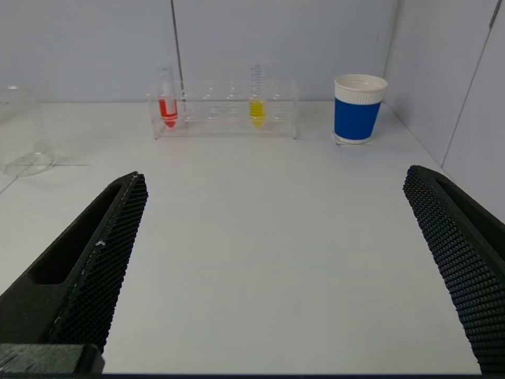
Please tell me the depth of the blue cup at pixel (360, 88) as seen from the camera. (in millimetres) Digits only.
530
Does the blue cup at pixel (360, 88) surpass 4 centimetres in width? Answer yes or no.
Yes
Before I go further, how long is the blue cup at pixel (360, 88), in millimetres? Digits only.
110
